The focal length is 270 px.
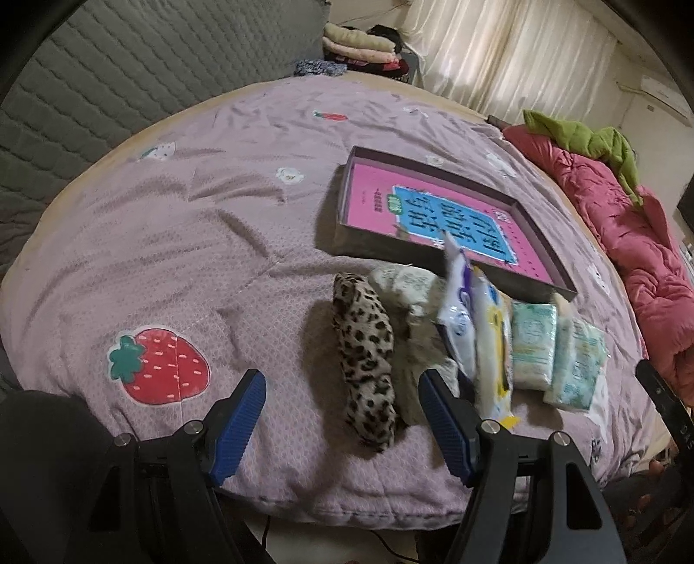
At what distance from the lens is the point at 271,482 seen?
12.9cm

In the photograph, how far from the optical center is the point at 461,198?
0.367 metres

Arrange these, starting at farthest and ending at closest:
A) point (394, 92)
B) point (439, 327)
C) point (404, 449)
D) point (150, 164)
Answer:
point (394, 92), point (150, 164), point (404, 449), point (439, 327)

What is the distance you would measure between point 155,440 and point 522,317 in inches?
10.18

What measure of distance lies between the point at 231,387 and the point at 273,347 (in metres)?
0.040

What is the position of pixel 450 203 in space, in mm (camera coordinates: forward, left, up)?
(343, -152, 144)

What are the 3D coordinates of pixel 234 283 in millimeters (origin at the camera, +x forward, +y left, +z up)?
(194, 85, 15)

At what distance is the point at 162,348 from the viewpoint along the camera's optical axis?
148 millimetres

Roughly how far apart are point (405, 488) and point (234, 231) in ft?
0.787

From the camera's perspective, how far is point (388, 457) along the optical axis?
0.146 meters

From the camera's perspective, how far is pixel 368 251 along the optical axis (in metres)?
0.222

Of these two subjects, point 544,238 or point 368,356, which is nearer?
point 368,356

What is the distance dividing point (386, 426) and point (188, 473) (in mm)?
105

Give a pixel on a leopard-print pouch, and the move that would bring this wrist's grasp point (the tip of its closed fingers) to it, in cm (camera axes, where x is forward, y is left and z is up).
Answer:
(367,364), offset (0.5, -1.2, 0.3)

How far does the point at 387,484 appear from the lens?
13.9 cm

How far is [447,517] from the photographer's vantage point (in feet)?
0.474

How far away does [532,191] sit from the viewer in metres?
0.491

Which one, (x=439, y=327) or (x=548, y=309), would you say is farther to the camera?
(x=548, y=309)
